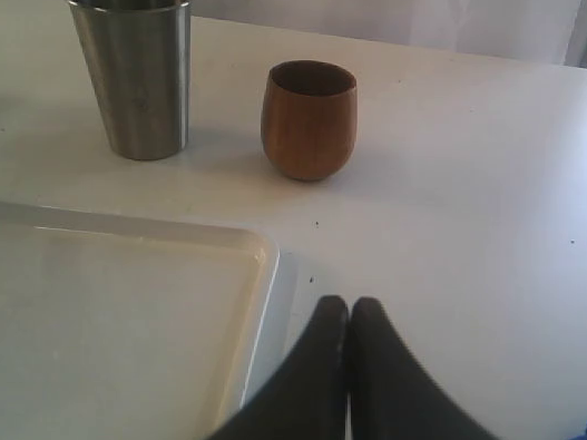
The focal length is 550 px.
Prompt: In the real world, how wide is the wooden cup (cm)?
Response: ~7.1 cm.

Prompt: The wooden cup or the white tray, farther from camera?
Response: The wooden cup.

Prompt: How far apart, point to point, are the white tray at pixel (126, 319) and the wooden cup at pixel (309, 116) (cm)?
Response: ~18.1 cm.

